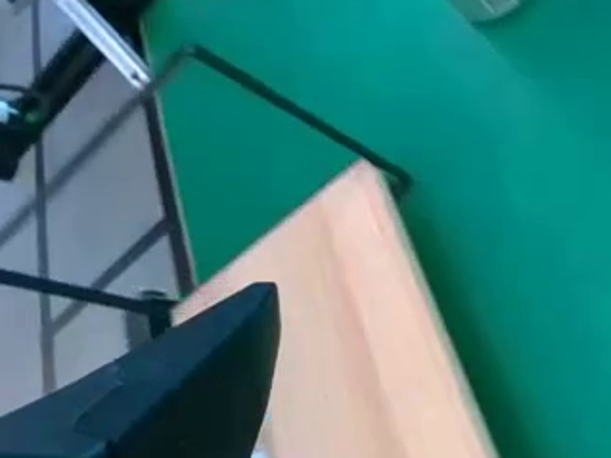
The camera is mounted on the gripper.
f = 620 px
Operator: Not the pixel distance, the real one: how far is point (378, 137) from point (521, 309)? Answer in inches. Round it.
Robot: 7 in
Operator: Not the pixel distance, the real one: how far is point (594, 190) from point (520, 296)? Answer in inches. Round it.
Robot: 3 in
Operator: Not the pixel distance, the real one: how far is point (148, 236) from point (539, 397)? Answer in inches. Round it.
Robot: 18 in
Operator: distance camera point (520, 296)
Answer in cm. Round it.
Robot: 35 cm
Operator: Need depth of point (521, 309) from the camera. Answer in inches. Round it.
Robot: 14 in
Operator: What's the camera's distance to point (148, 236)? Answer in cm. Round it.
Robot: 66 cm
